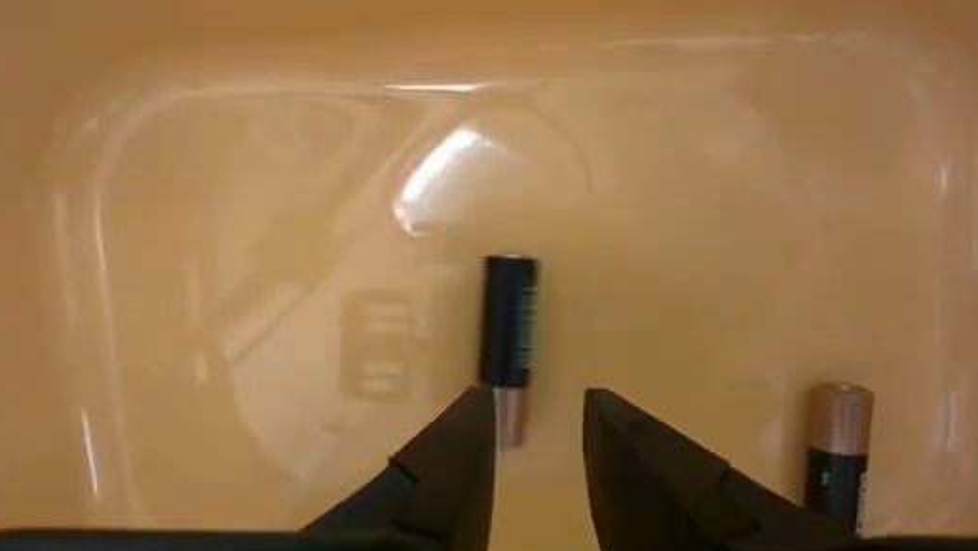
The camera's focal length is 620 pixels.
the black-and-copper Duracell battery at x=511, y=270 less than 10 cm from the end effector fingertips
Yes
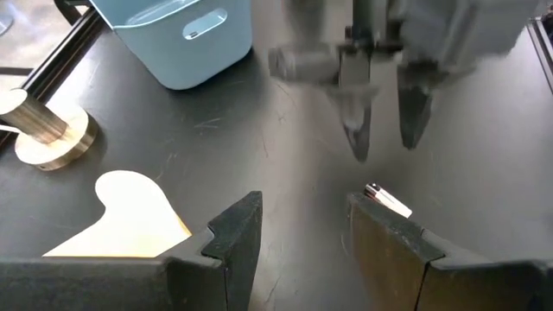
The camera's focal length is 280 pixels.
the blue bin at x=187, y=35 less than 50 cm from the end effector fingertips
Yes
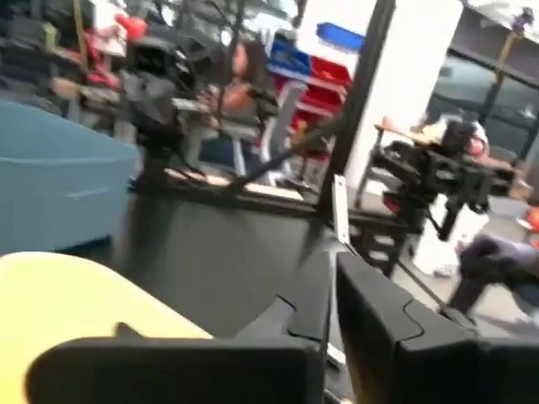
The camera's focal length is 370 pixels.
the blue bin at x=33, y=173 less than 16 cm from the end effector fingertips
No
